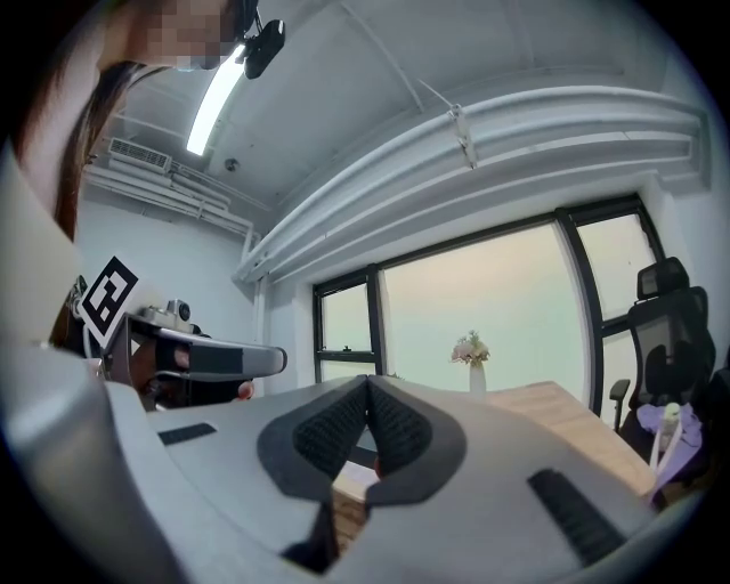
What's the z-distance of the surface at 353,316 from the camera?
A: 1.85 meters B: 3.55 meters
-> A
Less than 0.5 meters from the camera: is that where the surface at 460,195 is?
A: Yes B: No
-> B
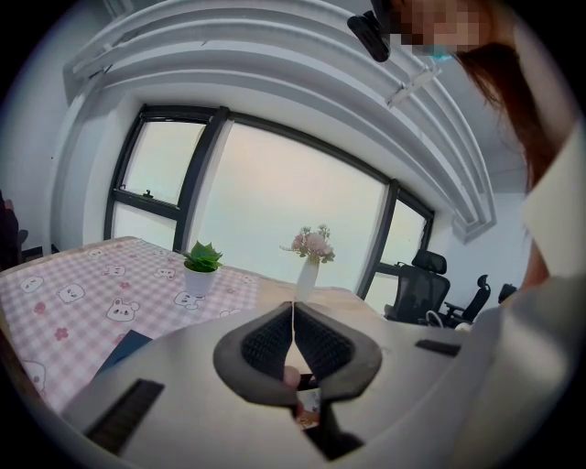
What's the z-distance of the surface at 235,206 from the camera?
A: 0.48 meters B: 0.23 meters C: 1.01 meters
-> C
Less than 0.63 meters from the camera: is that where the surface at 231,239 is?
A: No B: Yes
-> A
